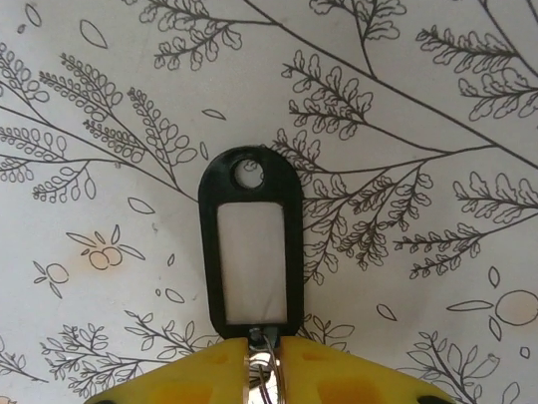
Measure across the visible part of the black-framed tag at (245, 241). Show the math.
True size ≈ 2.3 cm
Opposite edges: (202, 243), (302, 239)
Size in the image = √((302 − 202)² + (243 − 239)²) = 100 px
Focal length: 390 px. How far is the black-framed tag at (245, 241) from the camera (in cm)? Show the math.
Depth = focal length × true size / size in the image = 390 × 2.3 / 100 = 9.0 cm
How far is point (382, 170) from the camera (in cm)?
7.9
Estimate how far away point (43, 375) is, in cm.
10.9
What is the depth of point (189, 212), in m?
0.088
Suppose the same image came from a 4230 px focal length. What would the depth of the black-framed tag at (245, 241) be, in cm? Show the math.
Depth = focal length × true size / size in the image = 4230 × 2.3 / 100 = 97.3 cm
